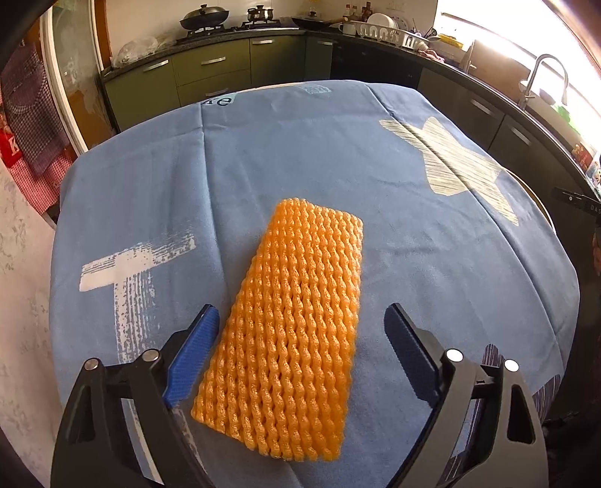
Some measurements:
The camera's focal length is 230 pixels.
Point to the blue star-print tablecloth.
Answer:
(301, 157)
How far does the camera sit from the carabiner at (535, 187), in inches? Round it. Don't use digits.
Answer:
Can't see any carabiner
